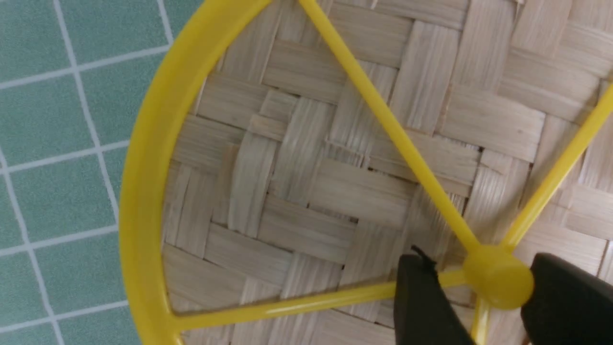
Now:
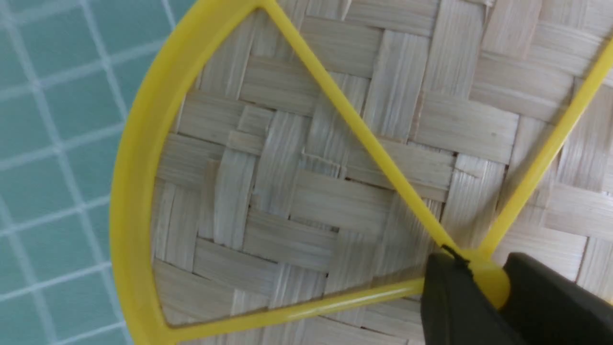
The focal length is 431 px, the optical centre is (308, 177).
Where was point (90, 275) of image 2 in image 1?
[17, 255]
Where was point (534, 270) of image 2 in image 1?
on the gripper
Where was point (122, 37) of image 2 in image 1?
out of view
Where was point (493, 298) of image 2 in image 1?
on the gripper
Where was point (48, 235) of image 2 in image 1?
out of view
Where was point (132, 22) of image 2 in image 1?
out of view
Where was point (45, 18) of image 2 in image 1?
out of view
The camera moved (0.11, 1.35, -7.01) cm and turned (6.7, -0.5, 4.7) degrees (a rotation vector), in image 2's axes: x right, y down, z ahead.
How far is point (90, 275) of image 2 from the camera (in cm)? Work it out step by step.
Same point in image 1: (17, 255)
Lens distortion: small
Corrected for the turn = (17, 255) rotated by (-6.7, 0.5, -4.7) degrees = (23, 332)
Shift in x = 23 - 90 = -67 px
Pixels from centre = 23 - 308 = -285 px
Depth = (focal length · move right - pixels from centre · move ahead) / shift = (431 · 0.11 - (-285) · (-7.01)) / (-67) = (47.41 - 1997.85) / (-67) = -1950.44 / (-67) = 29.1 cm
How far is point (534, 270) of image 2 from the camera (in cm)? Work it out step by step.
Same point in image 1: it moves with the camera, so can't triangulate
Depth by eye ≈ 10.2 cm
